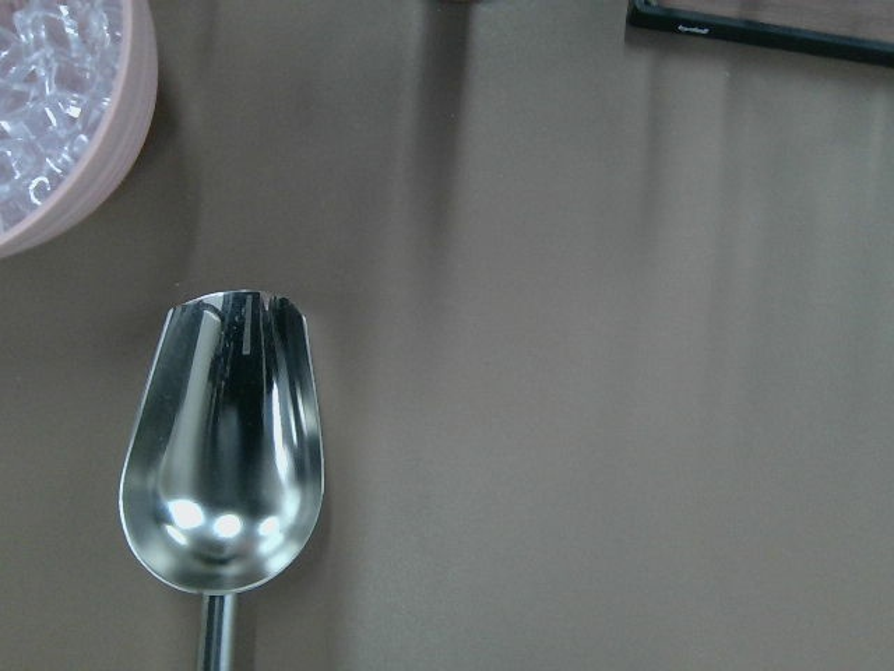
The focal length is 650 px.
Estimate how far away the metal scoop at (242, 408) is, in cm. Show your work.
True size ≈ 14.9 cm
Opposite edges: (193, 591), (273, 297)
Size in the image = √((273 − 193)² + (591 − 297)²) = 305 px
Depth = focal length × true size ÷ size in the image = 650 × 14.9 ÷ 305 = 31.8 cm
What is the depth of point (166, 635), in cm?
35.2
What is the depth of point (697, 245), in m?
0.35
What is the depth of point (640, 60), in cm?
34.9
